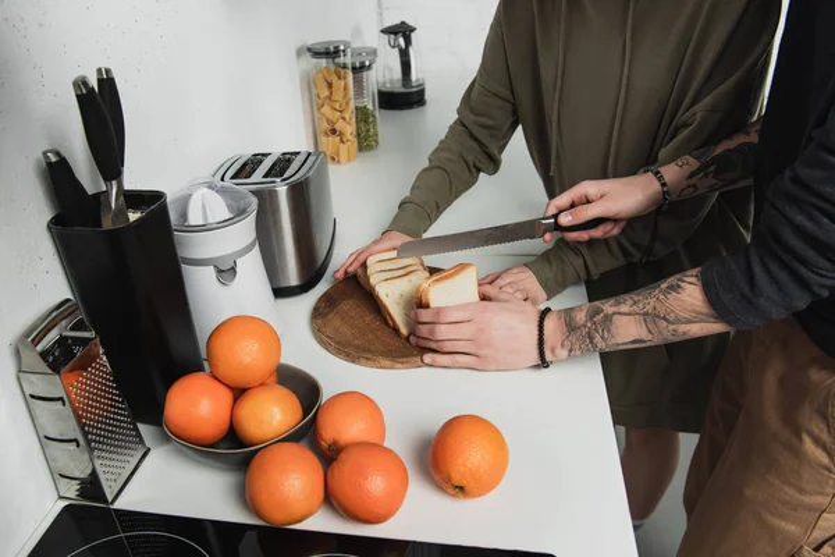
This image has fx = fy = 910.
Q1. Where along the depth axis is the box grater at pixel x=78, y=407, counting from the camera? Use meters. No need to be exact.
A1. 0.84

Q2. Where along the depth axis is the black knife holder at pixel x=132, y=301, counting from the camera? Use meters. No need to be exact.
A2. 0.88

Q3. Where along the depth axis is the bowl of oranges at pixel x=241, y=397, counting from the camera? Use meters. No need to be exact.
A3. 0.90

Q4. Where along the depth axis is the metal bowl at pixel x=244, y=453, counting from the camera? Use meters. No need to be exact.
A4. 0.87

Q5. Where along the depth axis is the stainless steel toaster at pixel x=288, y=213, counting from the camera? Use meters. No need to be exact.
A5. 1.16

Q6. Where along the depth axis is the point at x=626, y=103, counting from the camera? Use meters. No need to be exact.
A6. 1.23

